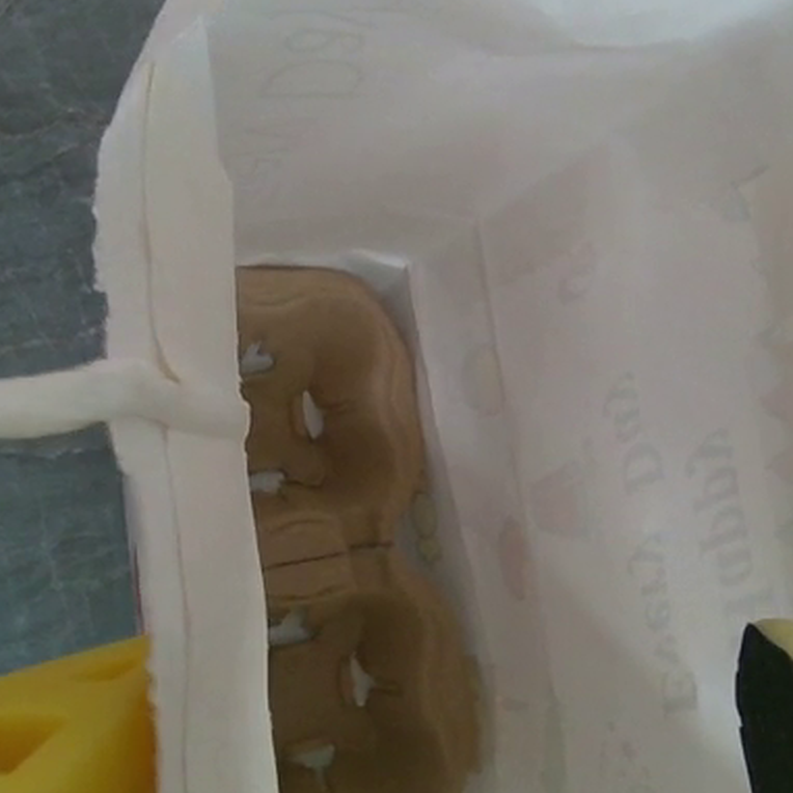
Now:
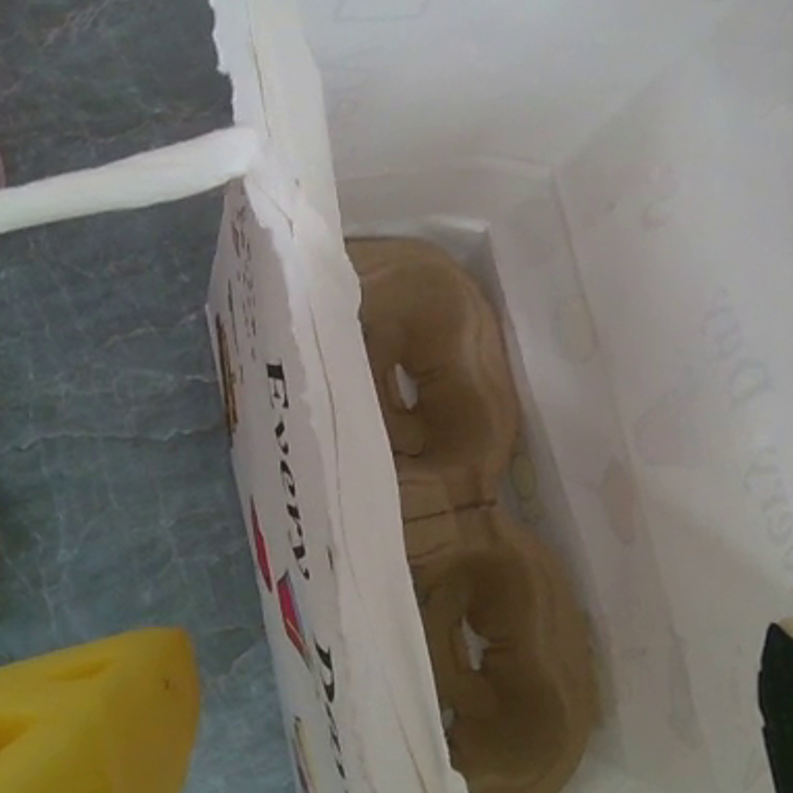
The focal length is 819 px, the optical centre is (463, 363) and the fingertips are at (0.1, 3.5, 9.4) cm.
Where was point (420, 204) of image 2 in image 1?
[341, 239]
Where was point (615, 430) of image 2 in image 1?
[514, 489]
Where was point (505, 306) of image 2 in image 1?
[419, 346]
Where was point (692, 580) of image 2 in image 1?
[570, 648]
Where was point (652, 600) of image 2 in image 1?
[533, 661]
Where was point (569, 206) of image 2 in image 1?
[490, 260]
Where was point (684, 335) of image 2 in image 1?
[580, 408]
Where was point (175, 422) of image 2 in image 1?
[65, 440]
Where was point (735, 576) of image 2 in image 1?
[610, 651]
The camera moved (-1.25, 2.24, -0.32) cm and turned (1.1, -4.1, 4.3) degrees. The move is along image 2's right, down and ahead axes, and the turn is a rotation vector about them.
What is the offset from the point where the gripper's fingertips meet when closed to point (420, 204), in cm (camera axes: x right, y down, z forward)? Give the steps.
Same point in image 1: (341, 239)
Lens distortion: small
With the camera's turn undone = (341, 239) rotated by (-1.1, 4.1, -4.3) degrees = (392, 263)
Disparity in y = 263 - 204 = 59 px
Pixels from centre = 263 - 363 = -100 px
Depth = (focal length * move down - pixels from centre * move ahead) / disparity = (819 * 2.24 - (-100) * (-0.32)) / 59 = (1834.56 - 32) / 59 = 1802.56 / 59 = 30.6 cm
Right of the camera = (x - centre x) * depth / focal length = (420 - 463) * 30.6 / 819 = -1.6 cm
Down from the camera = (y - centre y) * depth / focal length = (204 - 363) * 30.6 / 819 = -5.9 cm
Offset = (right, down, depth) - fingertips = (-1.6, -5.9, 30.6) - (0.1, 3.5, 9.4) = (-1.7, -9.4, 21.2) cm
Would closing now pinch that exact spot? no
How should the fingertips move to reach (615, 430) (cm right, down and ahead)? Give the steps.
Same point in image 1: (514, 489)
Lens distortion: small
With the camera's turn undone = (514, 489) rotated by (-1.1, 4.1, -4.3) degrees = (583, 500)
Disparity in y = 500 - 430 = 70 px
Pixels from centre = 500 - 363 = 137 px
Depth = (focal length * move down - pixels from centre * move ahead) / disparity = (819 * 2.24 - 137 * (-0.32)) / 70 = (1834.56 - (-43.84)) / 70 = 1878.4 / 70 = 26.8 cm
Right of the camera = (x - centre x) * depth / focal length = (615 - 463) * 26.8 / 819 = 5.0 cm
Down from the camera = (y - centre y) * depth / focal length = (430 - 363) * 26.8 / 819 = 2.2 cm
Offset = (right, down, depth) - fingertips = (5.0, 2.2, 26.8) - (0.1, 3.5, 9.4) = (4.9, -1.3, 17.4) cm
Would closing now pinch that exact spot? no
